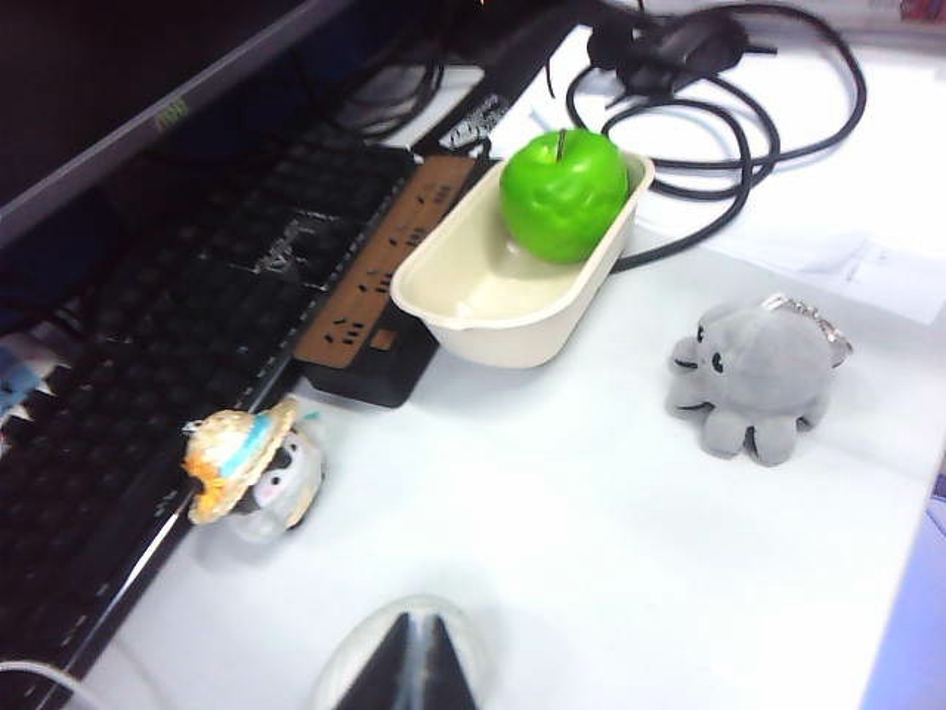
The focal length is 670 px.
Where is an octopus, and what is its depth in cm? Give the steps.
Position in the image: (754, 377)
Edges: (700, 440), (809, 306)
Size in pixels = sqrt((809 - 700)**2 + (440 - 306)**2) = 173 px
Physical size ~ 8.3 cm
Depth = focal length * physical size / size in pixels = 670 * 8.3 / 173 = 32.1 cm
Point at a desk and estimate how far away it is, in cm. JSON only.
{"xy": [562, 549], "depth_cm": 32.2}
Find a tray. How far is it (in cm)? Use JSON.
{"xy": [488, 303], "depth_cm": 43.0}
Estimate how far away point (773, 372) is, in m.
0.309
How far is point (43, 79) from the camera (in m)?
0.357
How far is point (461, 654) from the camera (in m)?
0.265
